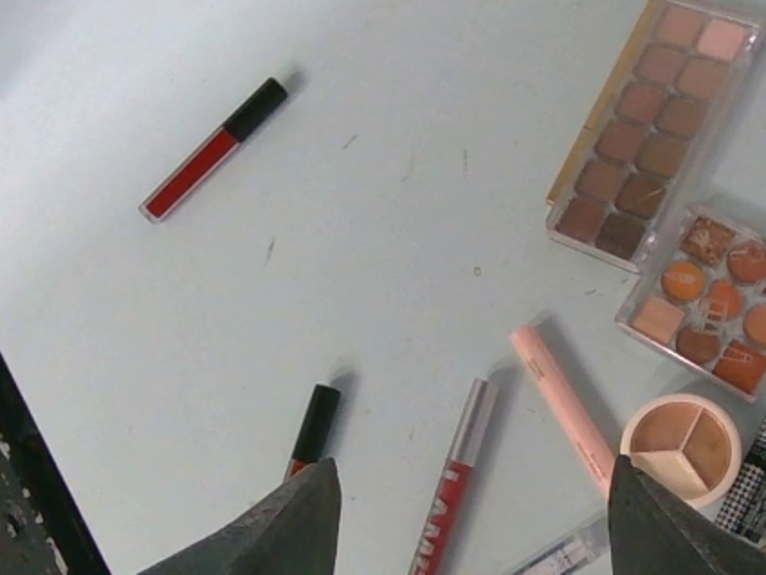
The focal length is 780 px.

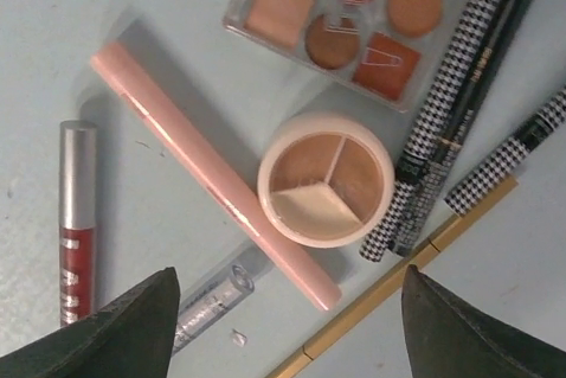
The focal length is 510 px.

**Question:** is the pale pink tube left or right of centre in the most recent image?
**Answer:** left

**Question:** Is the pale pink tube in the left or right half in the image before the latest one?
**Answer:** right

